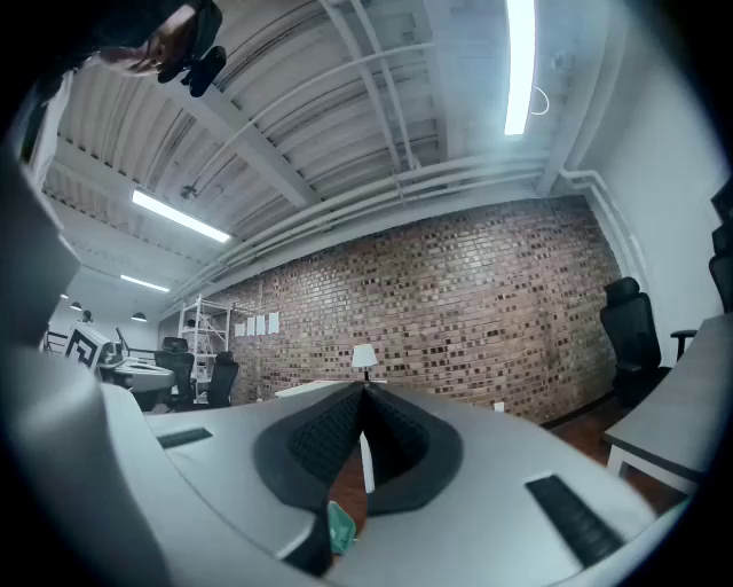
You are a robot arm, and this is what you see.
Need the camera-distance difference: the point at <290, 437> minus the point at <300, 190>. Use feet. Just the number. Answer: -5.1
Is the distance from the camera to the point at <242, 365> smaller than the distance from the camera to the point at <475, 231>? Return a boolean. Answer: false
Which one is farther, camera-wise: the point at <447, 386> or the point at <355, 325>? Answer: point at <355, 325>
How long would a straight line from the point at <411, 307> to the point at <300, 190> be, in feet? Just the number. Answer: 5.5
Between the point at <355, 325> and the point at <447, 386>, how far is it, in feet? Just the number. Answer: 3.5
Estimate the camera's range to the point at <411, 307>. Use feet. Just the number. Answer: 5.3
